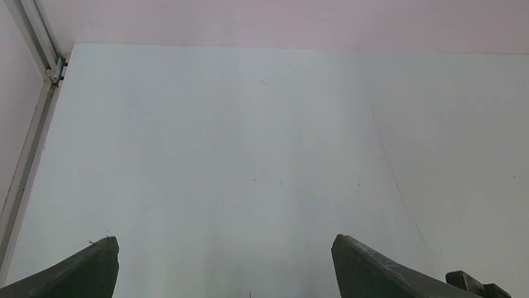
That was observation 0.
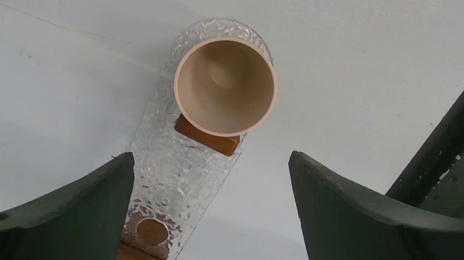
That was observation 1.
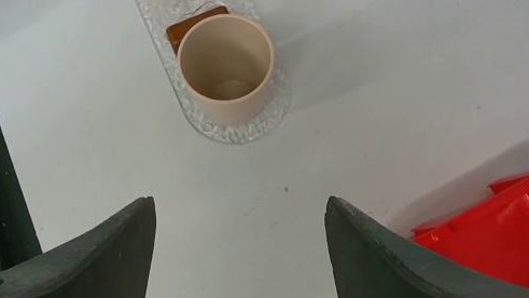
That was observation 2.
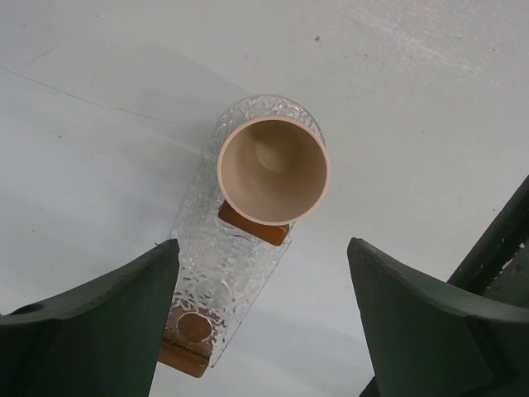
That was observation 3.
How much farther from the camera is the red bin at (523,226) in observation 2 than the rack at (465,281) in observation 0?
6.9 in
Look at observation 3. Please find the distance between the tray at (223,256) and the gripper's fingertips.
approx. 8.6 in
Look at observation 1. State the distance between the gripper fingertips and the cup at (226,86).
approx. 7.7 in
